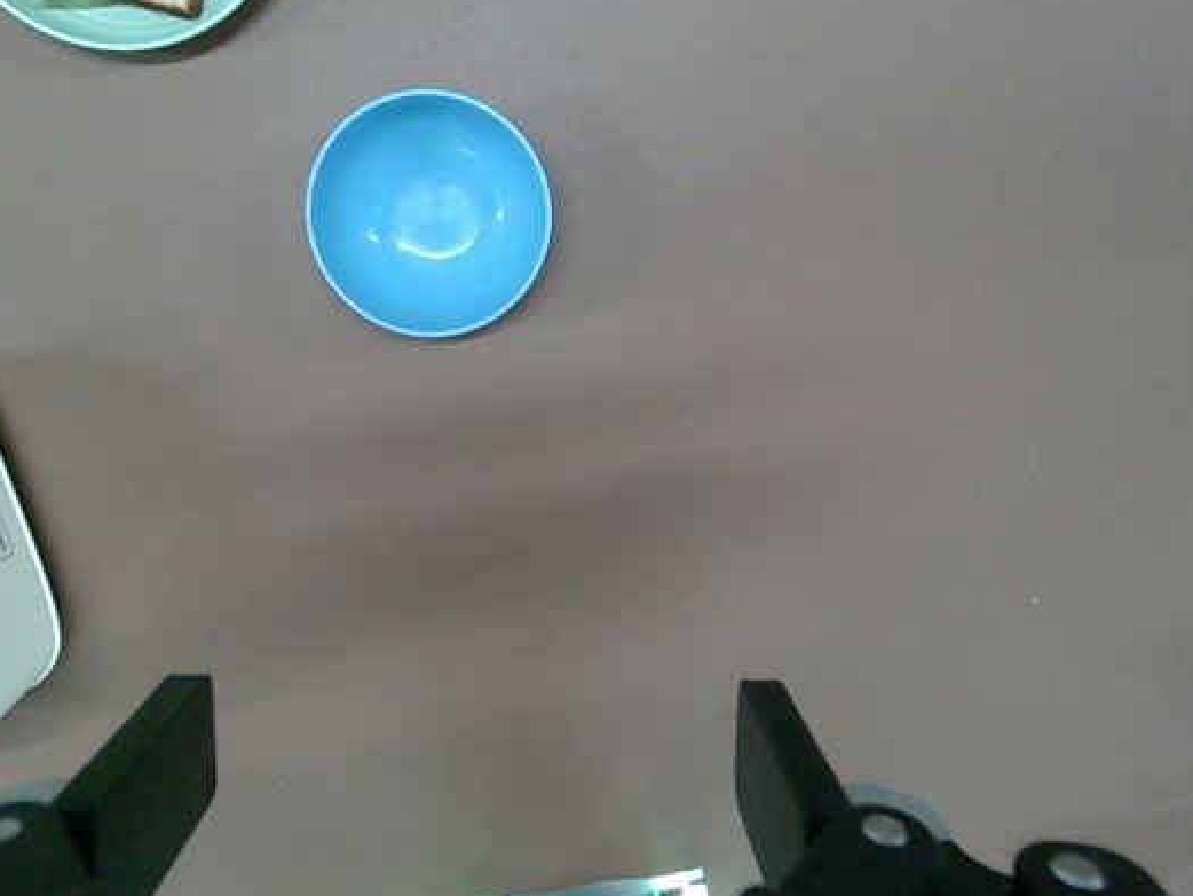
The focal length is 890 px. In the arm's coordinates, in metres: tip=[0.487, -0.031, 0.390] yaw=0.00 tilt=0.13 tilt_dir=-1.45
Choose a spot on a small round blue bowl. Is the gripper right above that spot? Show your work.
Small round blue bowl: pixel (429, 209)
Going straight down, the gripper lands at: (508, 323)
Offset right in the picture ≈ -0.044 m
Offset up in the picture ≈ 0.072 m
Picture right, in the arm's axes = (cos(yaw), sin(yaw)) = (cos(0.00), sin(0.00)) = (1.000, 0.000)
Picture up, in the arm's axes = (-sin(yaw), cos(yaw)) = (0.000, 1.000)
Move = offset right · picture right + offset up · picture up = -0.044 · (1.000, 0.000) + 0.072 · (0.000, 1.000) = (-0.044, 0.072) m
Goal = tip + move = (0.487, -0.031) + (-0.044, 0.072) = (0.443, 0.041) m
Distance to move = √((-0.044)² + 0.072²) = 0.084 m
Lined up (within 0.02 m)? 0.084 ≥ 0.02, so no
